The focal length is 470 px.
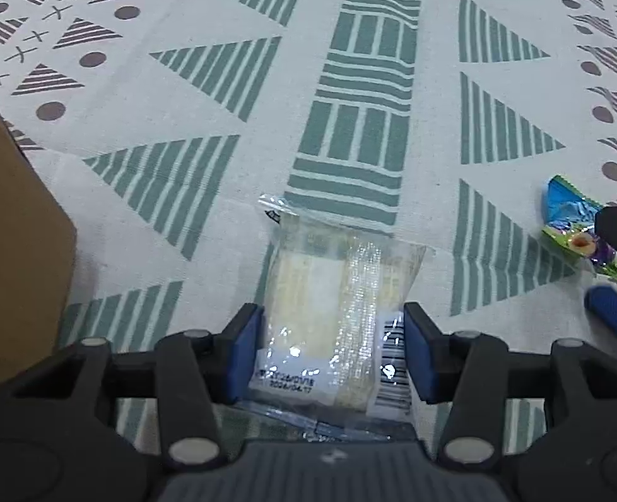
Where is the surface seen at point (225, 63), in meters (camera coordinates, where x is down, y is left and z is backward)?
(-0.105, 0.048, -0.249)

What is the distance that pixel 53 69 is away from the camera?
0.773 feet

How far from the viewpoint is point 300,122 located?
0.774ft

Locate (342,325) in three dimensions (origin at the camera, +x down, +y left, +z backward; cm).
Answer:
(2.4, -1.1, -14.9)

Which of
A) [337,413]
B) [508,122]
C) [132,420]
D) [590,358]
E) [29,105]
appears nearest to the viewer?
[590,358]

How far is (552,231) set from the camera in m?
0.201

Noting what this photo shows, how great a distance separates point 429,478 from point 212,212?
170 mm

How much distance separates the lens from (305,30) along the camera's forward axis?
267 mm

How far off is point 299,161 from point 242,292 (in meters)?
0.072

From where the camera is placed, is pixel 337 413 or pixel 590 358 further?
pixel 337 413

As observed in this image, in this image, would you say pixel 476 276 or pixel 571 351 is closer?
pixel 571 351

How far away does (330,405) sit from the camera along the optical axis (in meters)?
0.139

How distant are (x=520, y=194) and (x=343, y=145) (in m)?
0.097

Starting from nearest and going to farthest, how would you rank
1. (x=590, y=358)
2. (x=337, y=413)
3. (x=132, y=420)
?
1. (x=590, y=358)
2. (x=337, y=413)
3. (x=132, y=420)

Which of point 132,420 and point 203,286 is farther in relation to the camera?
point 203,286

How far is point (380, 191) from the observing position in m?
0.222

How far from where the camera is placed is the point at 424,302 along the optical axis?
0.200 m

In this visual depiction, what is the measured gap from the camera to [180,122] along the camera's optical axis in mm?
228

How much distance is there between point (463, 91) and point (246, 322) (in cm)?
19.9

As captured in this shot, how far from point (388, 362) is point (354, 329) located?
15mm

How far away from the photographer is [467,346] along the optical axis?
0.103m

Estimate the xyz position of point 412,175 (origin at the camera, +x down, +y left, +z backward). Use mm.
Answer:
(-37, -51, -227)

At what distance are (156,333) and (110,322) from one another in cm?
2.1
